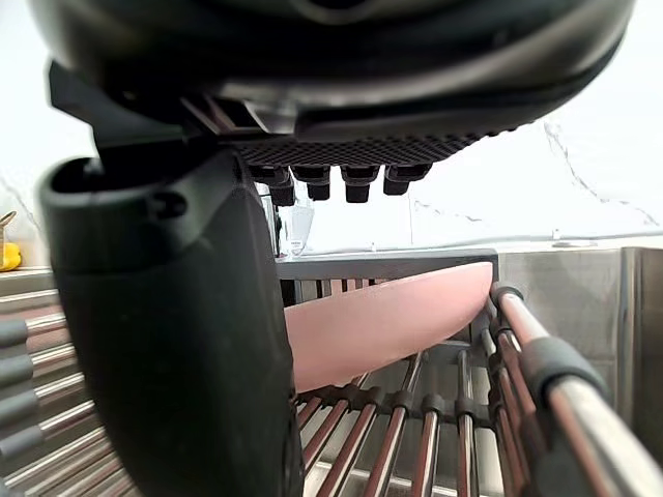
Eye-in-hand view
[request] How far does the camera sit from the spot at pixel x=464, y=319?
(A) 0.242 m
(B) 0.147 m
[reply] (B) 0.147 m
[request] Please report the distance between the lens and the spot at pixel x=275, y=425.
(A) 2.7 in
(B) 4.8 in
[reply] (A) 2.7 in
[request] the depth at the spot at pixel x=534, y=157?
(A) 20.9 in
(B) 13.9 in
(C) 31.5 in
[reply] (B) 13.9 in
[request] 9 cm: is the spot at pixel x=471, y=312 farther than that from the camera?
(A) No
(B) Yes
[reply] (B) Yes
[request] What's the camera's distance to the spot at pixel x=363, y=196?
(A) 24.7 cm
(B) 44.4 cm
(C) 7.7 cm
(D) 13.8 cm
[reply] (D) 13.8 cm
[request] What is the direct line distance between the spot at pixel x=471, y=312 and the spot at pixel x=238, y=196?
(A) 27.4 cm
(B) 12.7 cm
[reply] (B) 12.7 cm
